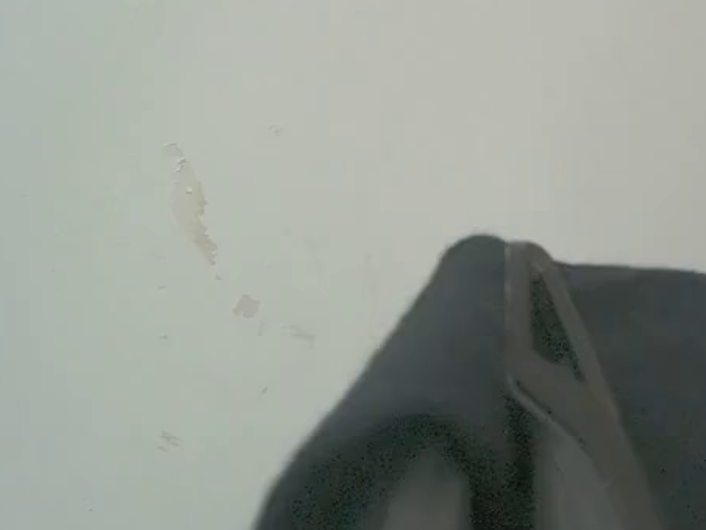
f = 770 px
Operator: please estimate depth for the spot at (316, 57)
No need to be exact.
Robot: Roughly 60 cm from the viewpoint.
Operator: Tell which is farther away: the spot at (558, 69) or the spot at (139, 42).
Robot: The spot at (558, 69) lies farther out.
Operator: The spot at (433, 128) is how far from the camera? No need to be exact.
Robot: About 63 cm from the camera.
